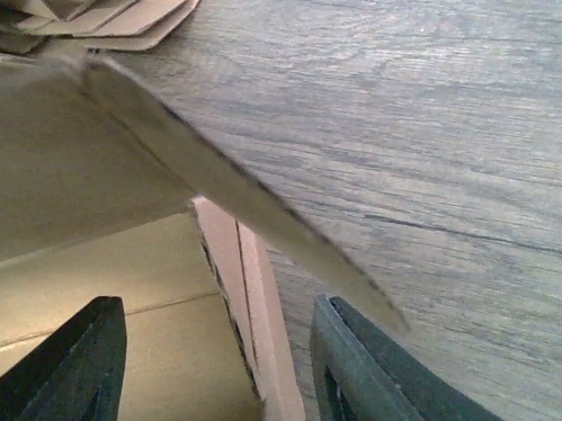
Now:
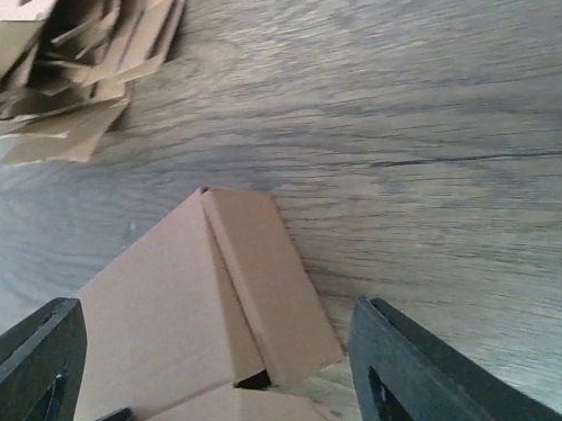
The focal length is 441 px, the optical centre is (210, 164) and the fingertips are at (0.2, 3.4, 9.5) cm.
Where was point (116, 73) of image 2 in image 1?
[88, 35]
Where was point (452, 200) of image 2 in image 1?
[447, 271]
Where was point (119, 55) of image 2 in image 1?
[97, 23]
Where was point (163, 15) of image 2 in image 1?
[169, 10]
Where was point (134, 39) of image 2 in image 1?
[121, 17]
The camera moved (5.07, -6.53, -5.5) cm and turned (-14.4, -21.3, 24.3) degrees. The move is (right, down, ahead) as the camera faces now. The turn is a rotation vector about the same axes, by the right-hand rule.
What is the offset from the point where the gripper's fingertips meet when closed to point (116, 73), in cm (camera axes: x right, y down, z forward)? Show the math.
In image 1: (88, 35)
Lens distortion: small
Without the rotation = (88, 35) rotated by (14.4, 21.3, -24.3) degrees = (180, -52)
Shift in y = -52 - 73 = -125 px
Pixels from centre = -52 - 164 = -216 px
Depth = (focal length · move down - pixels from centre · move ahead) / shift = (441 · (-6.53) - (-216) · (-5.5)) / (-125) = (-2879.73 - 1188) / (-125) = -4067.73 / (-125) = 32.5 cm
Right of the camera = (x - centre x) · depth / focal length = (116 - 210) · 32.5 / 441 = -6.9 cm
Down from the camera = (y - centre y) · depth / focal length = (73 - 164) · 32.5 / 441 = -6.7 cm
From the fingertips = (right, down, depth) - fingertips = (-6.9, -6.7, 32.5) - (0.2, 3.4, 9.5) = (-7.1, -10.1, 23.0) cm
Between the fingers? no
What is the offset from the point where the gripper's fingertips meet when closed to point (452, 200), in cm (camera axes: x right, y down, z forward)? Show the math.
In image 1: (447, 271)
Lens distortion: small
Without the rotation = (447, 271) rotated by (14.4, 21.3, -24.3) degrees = (732, -11)
Shift in x = 732 - 452 = 280 px
Pixels from centre = 732 - 210 = 522 px
Depth = (focal length · move right - pixels from centre · move ahead) / shift = (441 · 5.07 - 522 · (-5.5)) / 280 = (2235.87 - (-2871)) / 280 = 5106.87 / 280 = 18.2 cm
Right of the camera = (x - centre x) · depth / focal length = (452 - 210) · 18.2 / 441 = 10.0 cm
Down from the camera = (y - centre y) · depth / focal length = (200 - 164) · 18.2 / 441 = 1.5 cm
From the fingertips = (right, down, depth) - fingertips = (10.0, 1.5, 18.2) - (0.2, 3.4, 9.5) = (9.8, -1.9, 8.7) cm
Between the fingers? no
